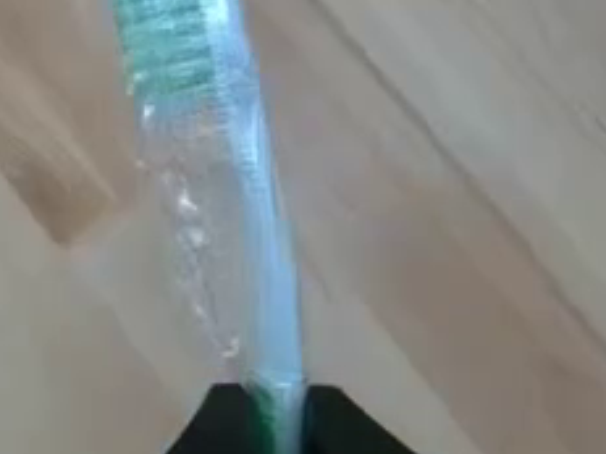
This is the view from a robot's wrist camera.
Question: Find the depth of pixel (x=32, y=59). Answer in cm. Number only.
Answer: 18.4

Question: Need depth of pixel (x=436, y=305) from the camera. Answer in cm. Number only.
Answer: 18.2

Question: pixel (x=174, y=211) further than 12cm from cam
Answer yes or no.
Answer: yes

